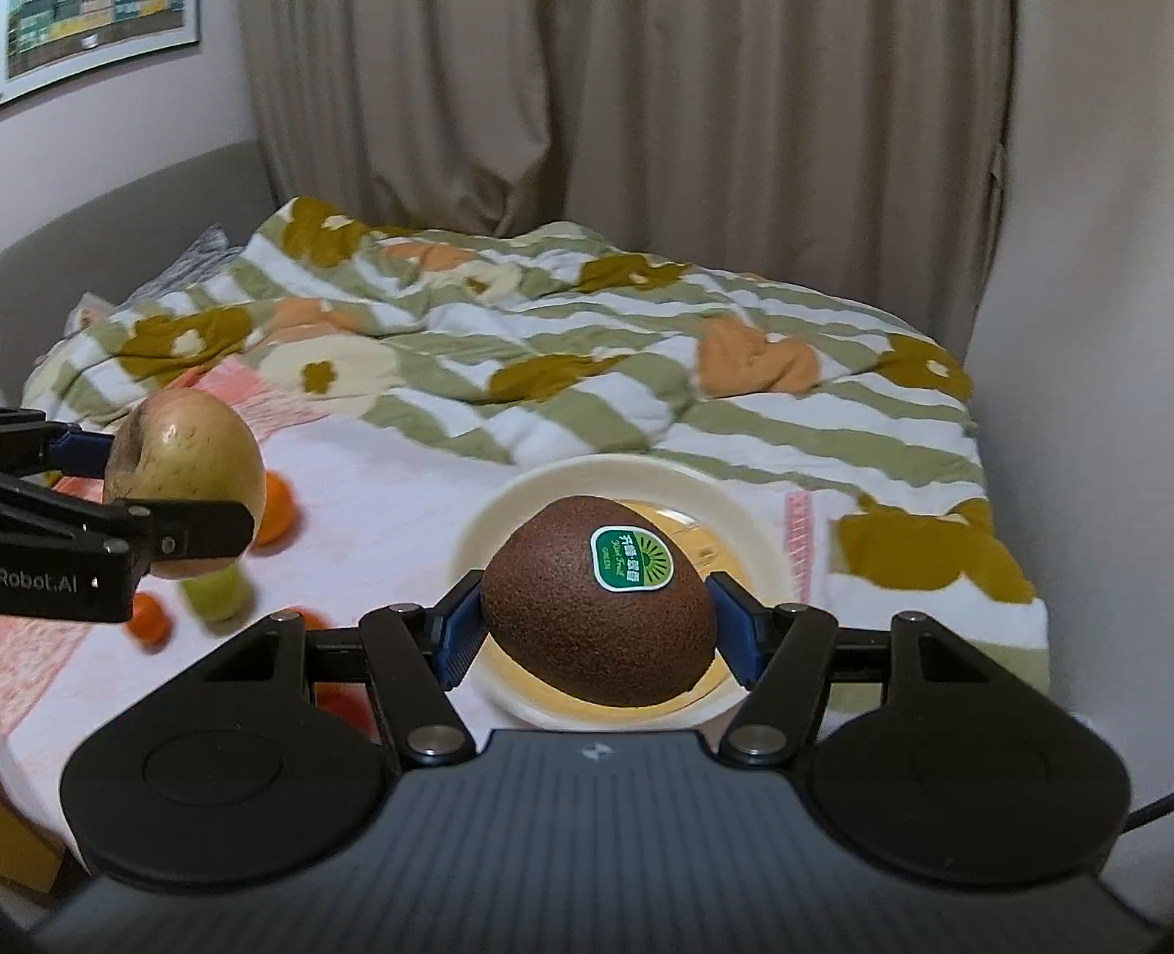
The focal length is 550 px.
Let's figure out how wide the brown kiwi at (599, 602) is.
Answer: 0.056 m
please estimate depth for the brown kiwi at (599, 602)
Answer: 0.113 m
